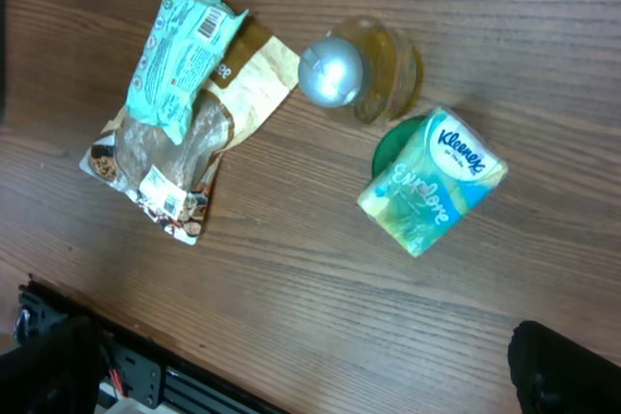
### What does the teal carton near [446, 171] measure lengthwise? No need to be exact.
The estimated length of the teal carton near [446, 171] is 3 inches.

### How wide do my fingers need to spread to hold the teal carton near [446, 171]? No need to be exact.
A grasp on the teal carton near [446, 171] requires a jaw opening of about 2 inches.

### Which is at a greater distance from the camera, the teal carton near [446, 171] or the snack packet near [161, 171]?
Between the teal carton near [446, 171] and the snack packet near [161, 171], the more distant from the lens is the snack packet.

